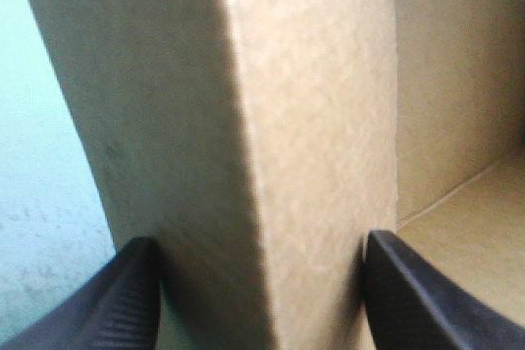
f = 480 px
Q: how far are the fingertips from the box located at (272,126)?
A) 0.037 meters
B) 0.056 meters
B) 0.056 meters
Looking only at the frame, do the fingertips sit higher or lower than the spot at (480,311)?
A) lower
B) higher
B) higher
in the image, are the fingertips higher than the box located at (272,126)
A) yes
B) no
B) no
